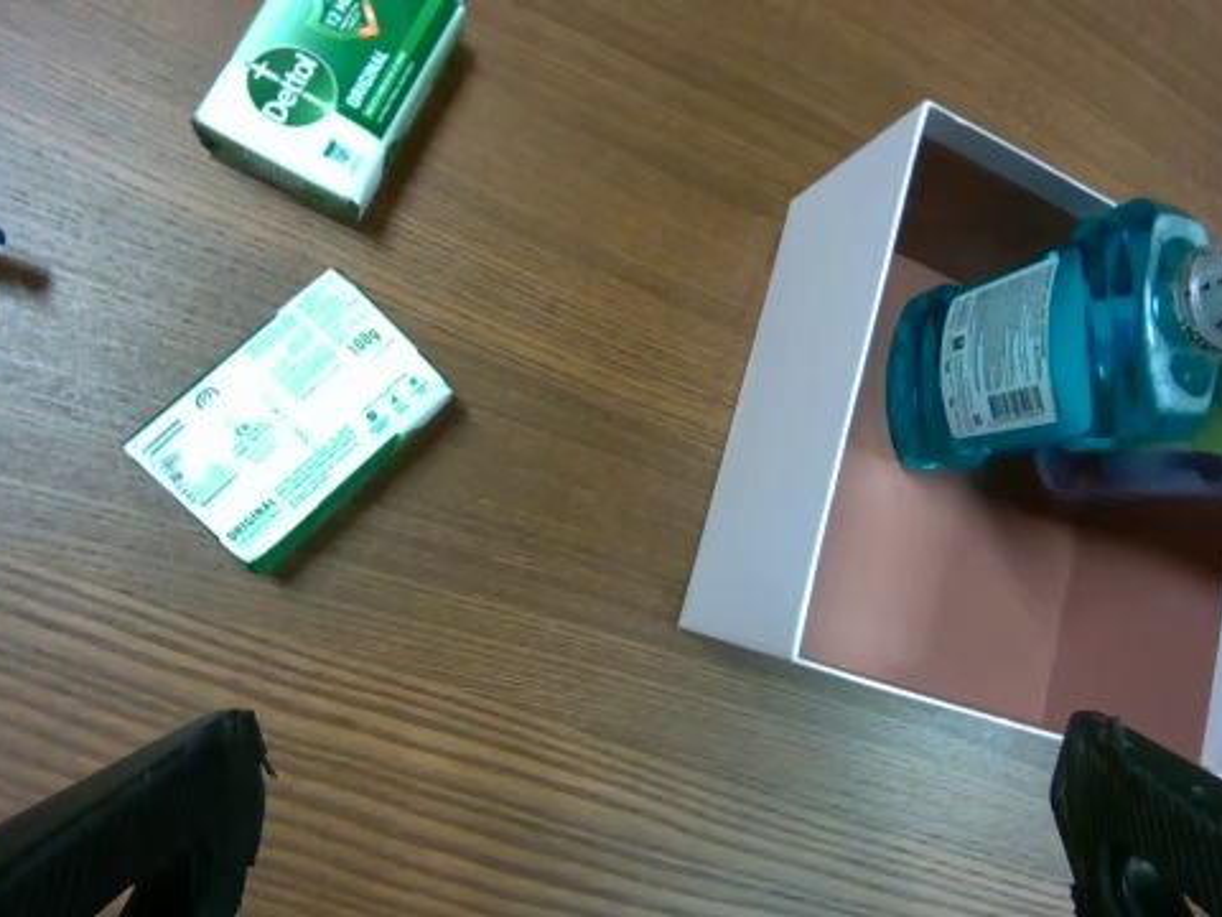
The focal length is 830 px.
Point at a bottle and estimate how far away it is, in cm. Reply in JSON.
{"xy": [1060, 355], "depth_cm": 27.0}
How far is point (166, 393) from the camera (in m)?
0.271
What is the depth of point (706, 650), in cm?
32.7
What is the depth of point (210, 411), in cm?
25.1
